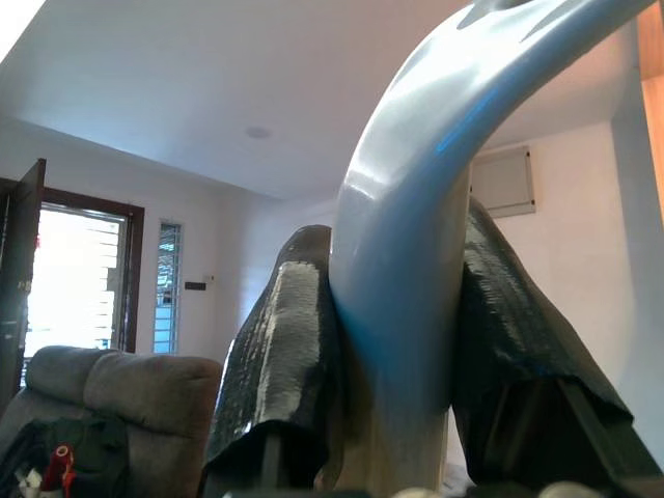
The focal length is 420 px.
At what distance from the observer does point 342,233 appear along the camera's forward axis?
0.211 ft

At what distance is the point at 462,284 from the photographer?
0.067 meters

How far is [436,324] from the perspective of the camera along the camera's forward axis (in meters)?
0.065

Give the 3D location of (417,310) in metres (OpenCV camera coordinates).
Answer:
(0.013, 0.011, 0.063)

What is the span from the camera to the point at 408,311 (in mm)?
63

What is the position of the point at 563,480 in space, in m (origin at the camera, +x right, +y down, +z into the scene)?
(0.047, 0.049, 0.085)

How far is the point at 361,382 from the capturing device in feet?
0.228

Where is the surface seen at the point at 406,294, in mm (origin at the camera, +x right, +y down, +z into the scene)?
(11, 8, 62)

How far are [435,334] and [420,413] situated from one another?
0.59 inches

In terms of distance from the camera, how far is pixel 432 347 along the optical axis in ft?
0.216

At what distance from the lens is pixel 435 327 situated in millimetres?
65

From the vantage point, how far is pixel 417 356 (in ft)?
0.217

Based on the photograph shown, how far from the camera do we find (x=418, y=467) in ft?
0.242

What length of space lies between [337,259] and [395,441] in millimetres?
34
